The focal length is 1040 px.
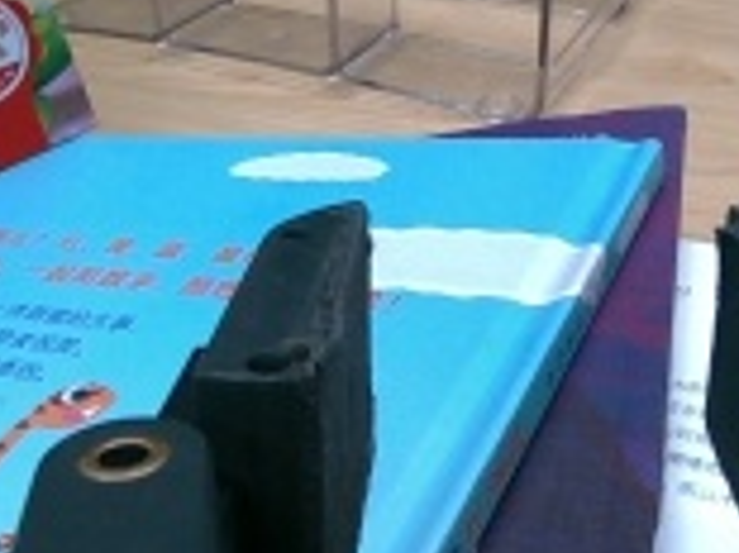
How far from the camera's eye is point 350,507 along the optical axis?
0.086 metres

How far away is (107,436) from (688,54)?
35.9 cm

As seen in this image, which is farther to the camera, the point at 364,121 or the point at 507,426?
the point at 364,121

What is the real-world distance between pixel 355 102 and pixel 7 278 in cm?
16.6

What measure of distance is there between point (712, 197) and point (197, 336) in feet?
0.584

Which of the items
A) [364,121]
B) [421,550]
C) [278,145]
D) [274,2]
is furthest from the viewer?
[274,2]

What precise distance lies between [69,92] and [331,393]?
0.256 meters

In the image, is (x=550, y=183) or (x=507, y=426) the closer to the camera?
(x=507, y=426)

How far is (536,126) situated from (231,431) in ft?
0.649

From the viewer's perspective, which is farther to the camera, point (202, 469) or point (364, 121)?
point (364, 121)

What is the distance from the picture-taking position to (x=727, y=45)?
39.6cm

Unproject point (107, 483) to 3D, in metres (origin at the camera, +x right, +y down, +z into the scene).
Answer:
(-0.017, 0.014, 0.070)

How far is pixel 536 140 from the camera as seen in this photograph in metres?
0.234

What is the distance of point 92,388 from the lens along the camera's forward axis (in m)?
0.196

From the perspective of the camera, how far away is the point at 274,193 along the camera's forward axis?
245 mm

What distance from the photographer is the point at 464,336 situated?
178mm

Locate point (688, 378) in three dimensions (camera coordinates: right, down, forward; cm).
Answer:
(6.0, 1.9, 19.1)

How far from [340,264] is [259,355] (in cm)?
1.7

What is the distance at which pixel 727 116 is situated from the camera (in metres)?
0.349

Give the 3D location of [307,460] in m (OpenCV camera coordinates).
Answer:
(-0.004, 0.013, 0.076)

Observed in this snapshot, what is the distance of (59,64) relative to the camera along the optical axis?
30.9 cm

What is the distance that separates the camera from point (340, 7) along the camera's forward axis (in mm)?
380

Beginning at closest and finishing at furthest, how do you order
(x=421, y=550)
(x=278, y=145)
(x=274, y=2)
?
(x=421, y=550) < (x=278, y=145) < (x=274, y=2)
